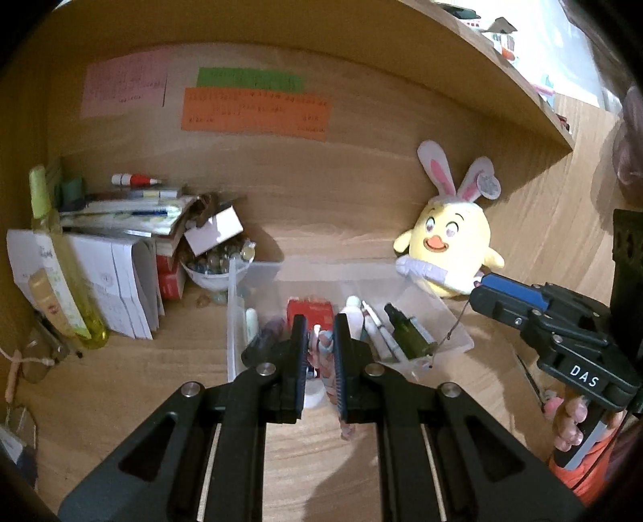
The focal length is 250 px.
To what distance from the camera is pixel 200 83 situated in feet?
0.76

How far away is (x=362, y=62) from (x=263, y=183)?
0.24 m

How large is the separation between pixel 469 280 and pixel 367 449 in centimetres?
28.8

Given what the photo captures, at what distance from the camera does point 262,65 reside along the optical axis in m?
0.24

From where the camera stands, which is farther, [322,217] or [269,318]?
[322,217]

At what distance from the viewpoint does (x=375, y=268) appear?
336mm

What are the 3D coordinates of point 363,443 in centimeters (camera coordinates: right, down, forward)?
(4.2, 18.2, 19.3)

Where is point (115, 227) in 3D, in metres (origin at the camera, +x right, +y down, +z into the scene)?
(-0.212, -0.034, 0.186)

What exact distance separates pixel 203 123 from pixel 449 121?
41.4 cm

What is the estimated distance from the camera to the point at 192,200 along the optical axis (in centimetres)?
27.4

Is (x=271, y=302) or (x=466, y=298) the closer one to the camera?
(x=271, y=302)

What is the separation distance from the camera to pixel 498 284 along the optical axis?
0.15m

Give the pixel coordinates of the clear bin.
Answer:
[450,321]

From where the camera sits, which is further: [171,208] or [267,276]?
[267,276]

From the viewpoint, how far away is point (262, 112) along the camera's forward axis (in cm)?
28.5

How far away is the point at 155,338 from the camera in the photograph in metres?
0.24

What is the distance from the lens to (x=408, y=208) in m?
0.45

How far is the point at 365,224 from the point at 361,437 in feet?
1.13
